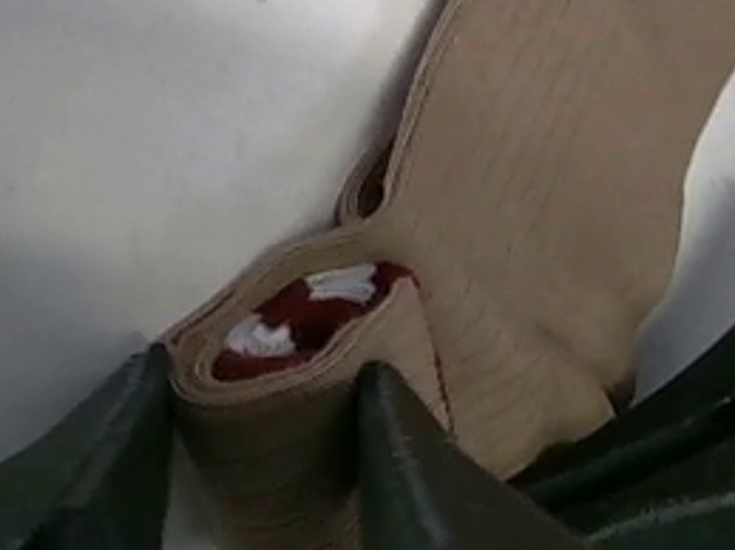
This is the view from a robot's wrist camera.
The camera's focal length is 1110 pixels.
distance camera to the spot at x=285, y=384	6 inches.
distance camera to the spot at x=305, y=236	6 inches.
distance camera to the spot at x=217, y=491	6 inches.
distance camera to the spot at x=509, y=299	7 inches.
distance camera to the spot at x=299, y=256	6 inches.
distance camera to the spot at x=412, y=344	6 inches.
